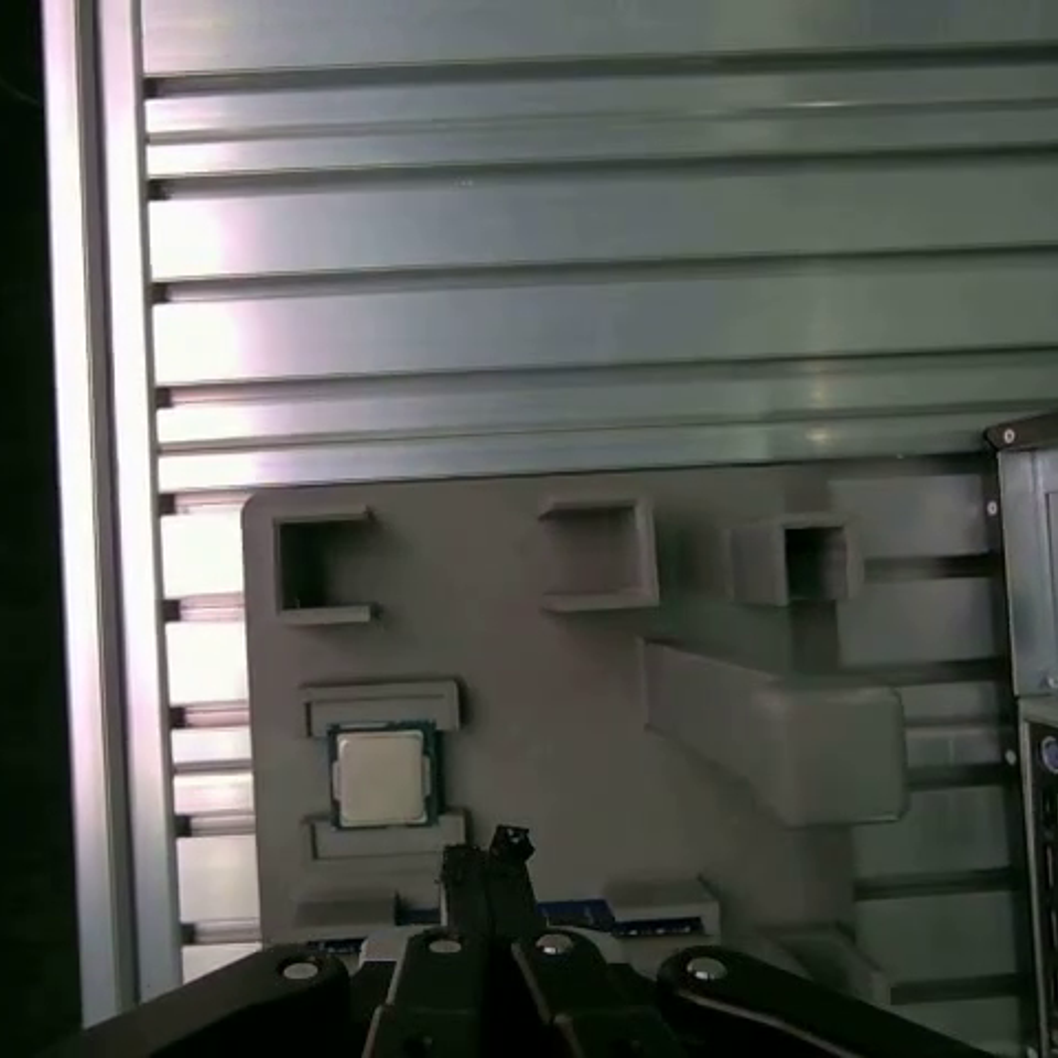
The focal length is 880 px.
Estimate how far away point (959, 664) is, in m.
0.333
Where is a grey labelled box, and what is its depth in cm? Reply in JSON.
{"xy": [821, 759], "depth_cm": 18.2}
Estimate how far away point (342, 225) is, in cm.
33.2
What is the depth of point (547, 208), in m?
0.333
